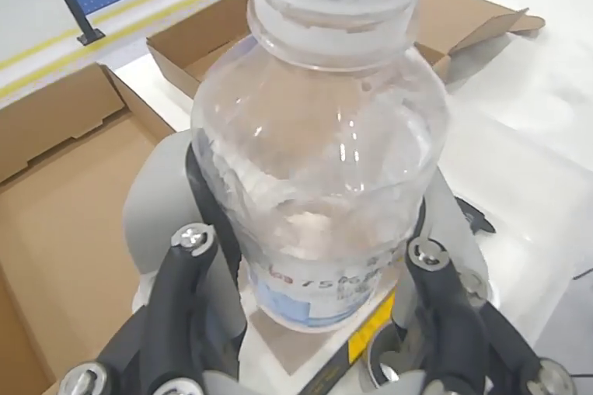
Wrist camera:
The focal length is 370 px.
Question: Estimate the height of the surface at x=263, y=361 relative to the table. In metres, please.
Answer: 0.000 m

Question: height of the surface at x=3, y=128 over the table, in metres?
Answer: 0.056 m

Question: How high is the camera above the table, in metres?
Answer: 0.327 m

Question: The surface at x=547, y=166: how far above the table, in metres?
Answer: 0.085 m

